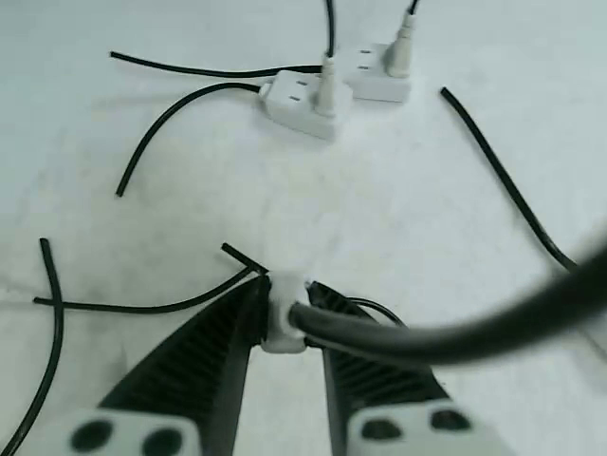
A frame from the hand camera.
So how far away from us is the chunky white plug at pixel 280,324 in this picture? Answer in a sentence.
Its depth is about 125 mm.
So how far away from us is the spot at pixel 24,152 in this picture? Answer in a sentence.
Its depth is about 273 mm.
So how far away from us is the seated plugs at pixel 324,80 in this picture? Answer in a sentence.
Its depth is about 227 mm.
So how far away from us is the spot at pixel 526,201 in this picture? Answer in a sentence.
Its depth is about 241 mm.
